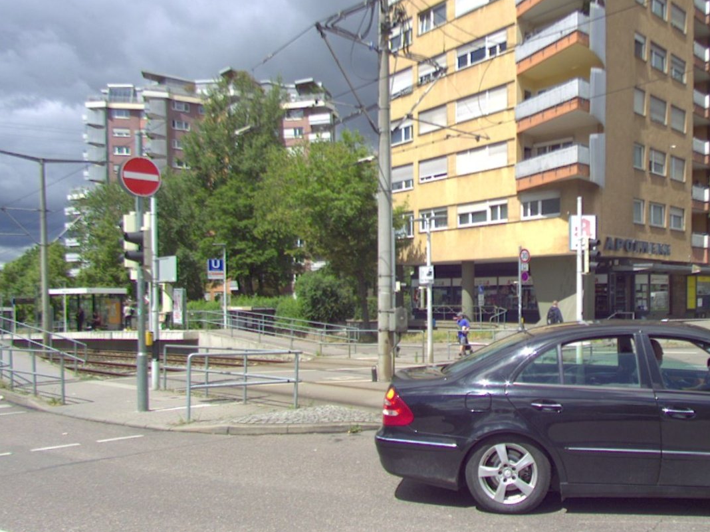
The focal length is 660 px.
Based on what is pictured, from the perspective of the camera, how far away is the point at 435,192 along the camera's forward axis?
122 feet

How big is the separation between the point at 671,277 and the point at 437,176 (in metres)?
15.1

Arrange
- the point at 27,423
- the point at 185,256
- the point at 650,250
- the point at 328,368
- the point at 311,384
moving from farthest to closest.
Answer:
the point at 185,256, the point at 650,250, the point at 328,368, the point at 311,384, the point at 27,423

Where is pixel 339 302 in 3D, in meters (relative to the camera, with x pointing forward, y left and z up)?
(43.09, 0.91, -2.30)

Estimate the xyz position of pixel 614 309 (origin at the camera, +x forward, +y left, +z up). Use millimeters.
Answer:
(32231, -13221, -2109)

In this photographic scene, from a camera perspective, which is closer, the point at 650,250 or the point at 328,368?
the point at 328,368

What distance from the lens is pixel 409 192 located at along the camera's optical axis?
39288 mm

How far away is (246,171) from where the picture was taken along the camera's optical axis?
69931 mm

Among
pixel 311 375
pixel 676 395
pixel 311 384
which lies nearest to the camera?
pixel 676 395

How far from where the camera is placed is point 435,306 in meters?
42.3

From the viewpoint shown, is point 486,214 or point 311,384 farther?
point 486,214

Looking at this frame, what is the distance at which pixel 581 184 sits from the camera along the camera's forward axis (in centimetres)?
2923

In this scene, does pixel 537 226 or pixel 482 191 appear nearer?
pixel 537 226

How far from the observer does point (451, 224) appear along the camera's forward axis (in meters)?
36.2

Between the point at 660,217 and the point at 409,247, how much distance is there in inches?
561

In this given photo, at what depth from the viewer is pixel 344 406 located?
10.8m

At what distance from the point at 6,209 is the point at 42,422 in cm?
2841

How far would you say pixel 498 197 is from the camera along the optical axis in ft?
109

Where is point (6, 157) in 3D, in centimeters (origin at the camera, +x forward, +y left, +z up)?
(3569, 1664, 507)

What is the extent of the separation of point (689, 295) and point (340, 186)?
21274 mm

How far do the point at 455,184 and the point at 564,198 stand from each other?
7.57m

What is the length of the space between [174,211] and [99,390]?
57.5 metres

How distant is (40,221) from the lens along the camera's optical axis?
3623 cm
